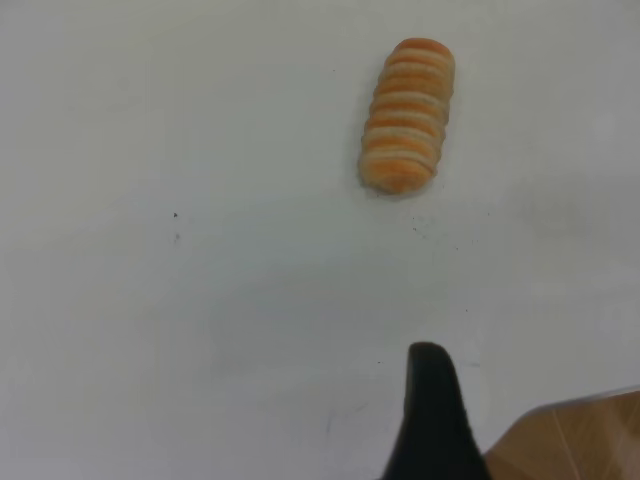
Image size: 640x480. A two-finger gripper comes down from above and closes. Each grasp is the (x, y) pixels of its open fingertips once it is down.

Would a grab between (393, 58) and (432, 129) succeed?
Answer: No

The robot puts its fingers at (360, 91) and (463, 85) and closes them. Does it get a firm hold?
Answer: Yes

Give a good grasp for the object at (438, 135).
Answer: [[356, 115], [460, 130]]

